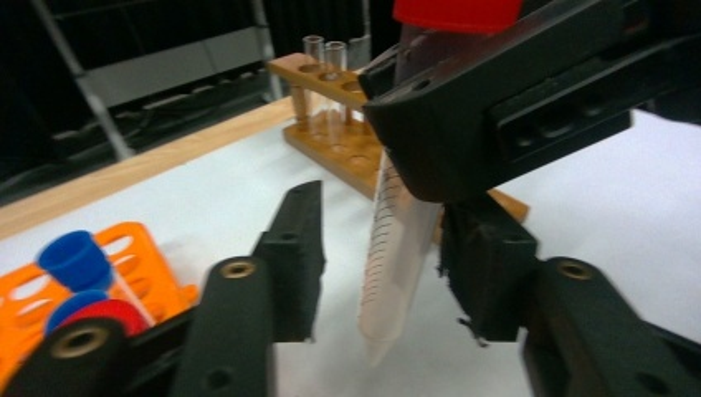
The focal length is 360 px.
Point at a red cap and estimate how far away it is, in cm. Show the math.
Pixel: (457, 15)
Opposite edges: (395, 16), (516, 16)
Apparent size = 516 - 395 = 121 px
Physical size ≈ 2.1 cm
Depth = focal length × physical size / apparent size = 360 × 2.1 / 121 = 6.2 cm
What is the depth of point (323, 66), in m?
0.312
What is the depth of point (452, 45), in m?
0.065
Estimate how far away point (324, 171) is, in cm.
34.2
